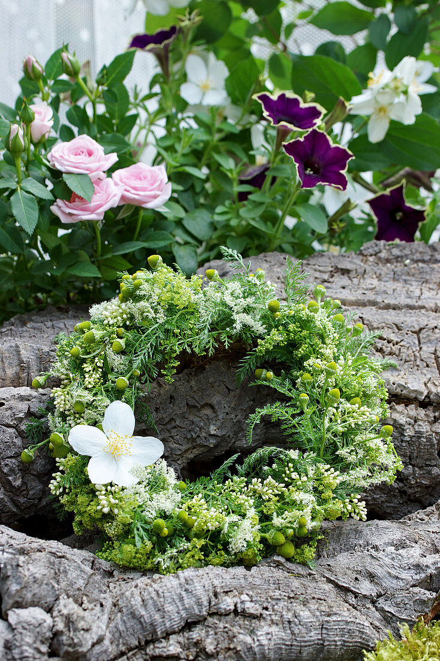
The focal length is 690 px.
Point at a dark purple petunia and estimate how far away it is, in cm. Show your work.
Position in the image: (289, 111)
Edge pixels: (254, 97), (320, 119)
Size in pixels = sqrt((320 - 254)^2 + (119 - 97)^2) = 70 px
Actual size: about 4.1 cm
Depth = focal length * actual size / size in pixels = 690 * 4.1 / 70 = 40.4 cm
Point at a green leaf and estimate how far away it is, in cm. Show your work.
Position in the image: (323, 79)
Edge pixels: (292, 67), (360, 92)
Size in pixels = sqrt((360 - 292)^2 + (92 - 67)^2) = 72 px
Actual size: about 4.9 cm
Depth = focal length * actual size / size in pixels = 690 * 4.9 / 72 = 47.0 cm
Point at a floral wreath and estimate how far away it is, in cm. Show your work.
Position in the image: (233, 489)
Edge pixels: (21, 455), (383, 402)
Size in pixels = sqrt((383 - 21)^2 + (455 - 402)^2) = 366 px
Actual size: about 16.8 cm
Depth = focal length * actual size / size in pixels = 690 * 16.8 / 366 = 31.7 cm
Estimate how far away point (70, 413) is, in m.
0.318
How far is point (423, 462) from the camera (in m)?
0.354
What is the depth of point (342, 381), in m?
0.330
